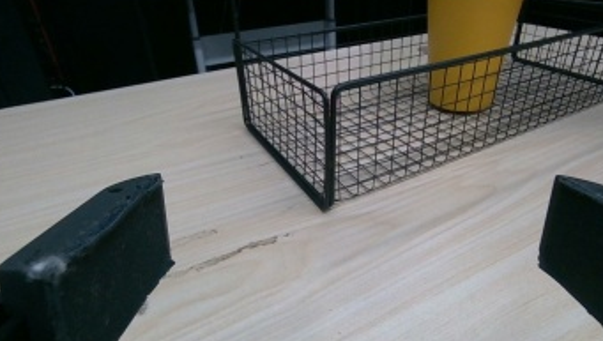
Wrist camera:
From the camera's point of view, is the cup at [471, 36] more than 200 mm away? yes
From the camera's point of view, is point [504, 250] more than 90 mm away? yes
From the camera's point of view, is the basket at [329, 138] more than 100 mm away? yes
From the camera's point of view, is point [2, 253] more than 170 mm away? yes
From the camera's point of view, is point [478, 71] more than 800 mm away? no
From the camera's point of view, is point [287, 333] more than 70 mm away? yes
